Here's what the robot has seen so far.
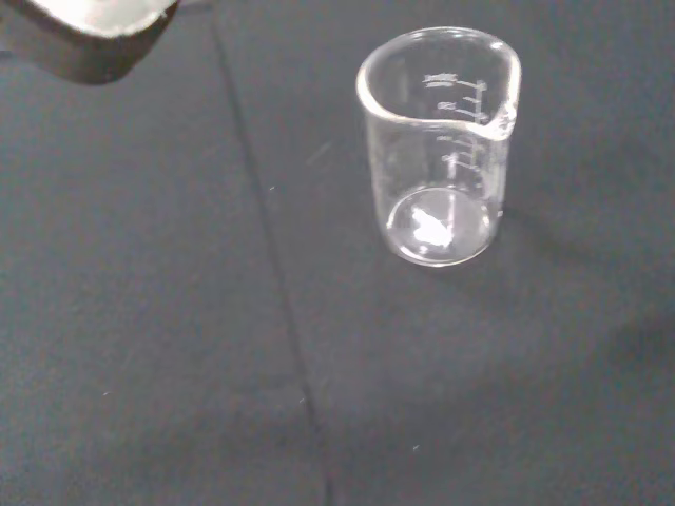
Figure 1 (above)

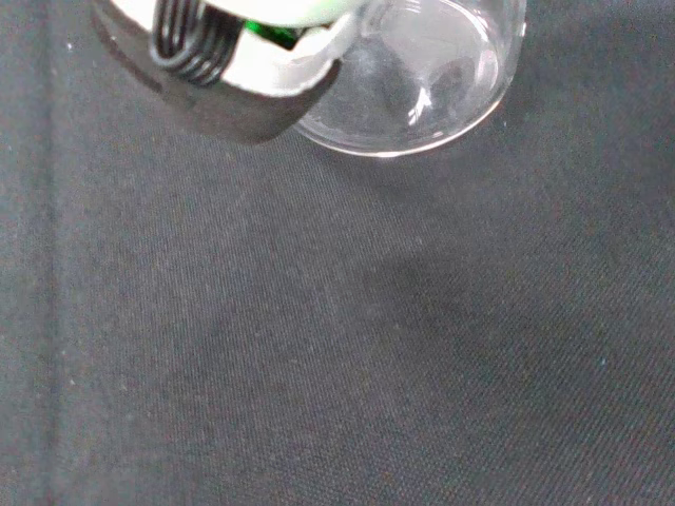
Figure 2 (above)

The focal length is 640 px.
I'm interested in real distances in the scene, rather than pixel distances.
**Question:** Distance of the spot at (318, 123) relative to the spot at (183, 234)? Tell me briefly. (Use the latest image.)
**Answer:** roughly 43 mm

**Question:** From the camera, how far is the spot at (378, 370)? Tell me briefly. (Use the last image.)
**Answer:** Approximately 127 mm.

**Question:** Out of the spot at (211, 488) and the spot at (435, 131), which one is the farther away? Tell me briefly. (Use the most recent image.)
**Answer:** It would be the spot at (435, 131).

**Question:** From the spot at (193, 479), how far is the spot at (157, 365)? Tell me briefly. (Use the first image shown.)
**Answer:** Estimated: 62 mm.

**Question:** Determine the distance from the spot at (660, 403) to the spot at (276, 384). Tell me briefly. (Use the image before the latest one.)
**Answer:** ~168 mm

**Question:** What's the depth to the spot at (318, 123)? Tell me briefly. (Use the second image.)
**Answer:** Somewhere near 159 mm.

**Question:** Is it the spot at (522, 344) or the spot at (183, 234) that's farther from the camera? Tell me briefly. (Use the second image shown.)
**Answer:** I think the spot at (183, 234).

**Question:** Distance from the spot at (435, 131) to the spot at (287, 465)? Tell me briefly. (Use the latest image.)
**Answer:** Just about 85 mm.

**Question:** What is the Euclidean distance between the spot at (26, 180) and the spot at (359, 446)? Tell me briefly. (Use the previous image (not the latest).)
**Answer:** approx 271 mm

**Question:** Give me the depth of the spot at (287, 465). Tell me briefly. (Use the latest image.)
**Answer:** Estimated at 120 mm.

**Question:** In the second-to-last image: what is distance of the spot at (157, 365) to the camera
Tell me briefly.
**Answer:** I'd estimate 313 mm.

